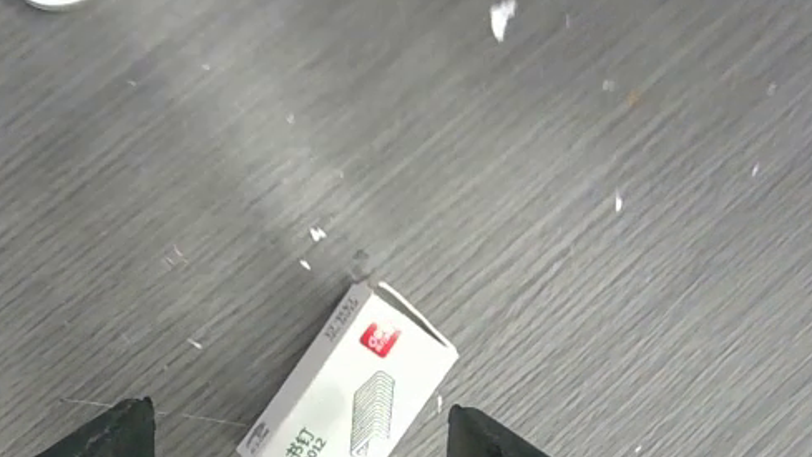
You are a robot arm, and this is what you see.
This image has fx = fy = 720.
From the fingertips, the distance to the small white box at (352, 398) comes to 32 millimeters.
